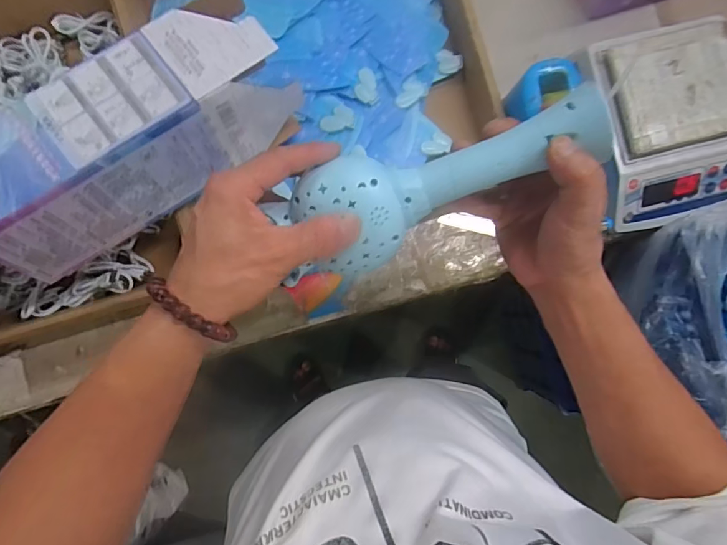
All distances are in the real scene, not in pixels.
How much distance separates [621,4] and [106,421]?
0.73 metres

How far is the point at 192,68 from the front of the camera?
16.97 inches

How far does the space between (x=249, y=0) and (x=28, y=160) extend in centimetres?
31.6

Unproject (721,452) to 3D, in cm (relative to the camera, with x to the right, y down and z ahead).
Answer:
(24.8, 12.5, 29.6)

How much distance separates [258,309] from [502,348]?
86.0 cm

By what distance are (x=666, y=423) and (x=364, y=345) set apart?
101.9 centimetres

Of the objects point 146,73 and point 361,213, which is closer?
point 361,213

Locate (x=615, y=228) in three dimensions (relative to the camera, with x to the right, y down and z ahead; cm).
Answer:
(31.5, -5.4, 56.1)

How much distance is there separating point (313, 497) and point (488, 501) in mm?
113

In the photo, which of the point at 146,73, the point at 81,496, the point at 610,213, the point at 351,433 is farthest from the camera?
the point at 610,213

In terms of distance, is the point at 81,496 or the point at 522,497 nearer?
the point at 81,496

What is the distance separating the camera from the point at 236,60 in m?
0.43

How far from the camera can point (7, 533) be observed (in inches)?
9.99

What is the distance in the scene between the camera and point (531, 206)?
33.8 centimetres

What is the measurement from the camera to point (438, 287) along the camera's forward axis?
574mm

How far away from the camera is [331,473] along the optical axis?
310mm

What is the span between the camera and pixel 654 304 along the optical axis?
514 mm

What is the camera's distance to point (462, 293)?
1255mm

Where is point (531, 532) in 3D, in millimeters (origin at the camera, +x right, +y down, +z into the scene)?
(94, 145, 243)

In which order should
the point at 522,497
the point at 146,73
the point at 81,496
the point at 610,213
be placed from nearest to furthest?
the point at 81,496 < the point at 522,497 < the point at 146,73 < the point at 610,213

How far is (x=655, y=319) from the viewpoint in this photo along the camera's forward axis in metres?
0.51

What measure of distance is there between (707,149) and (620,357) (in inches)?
14.70

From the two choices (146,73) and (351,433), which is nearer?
(351,433)
